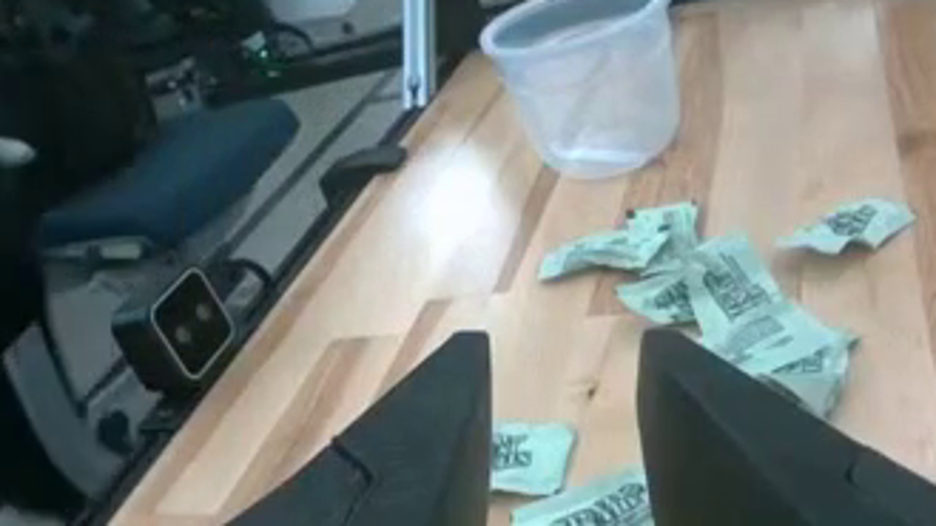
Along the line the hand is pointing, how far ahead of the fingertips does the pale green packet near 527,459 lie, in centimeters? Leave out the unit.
17.9
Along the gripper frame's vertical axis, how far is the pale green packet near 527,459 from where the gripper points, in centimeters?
down: 14.2
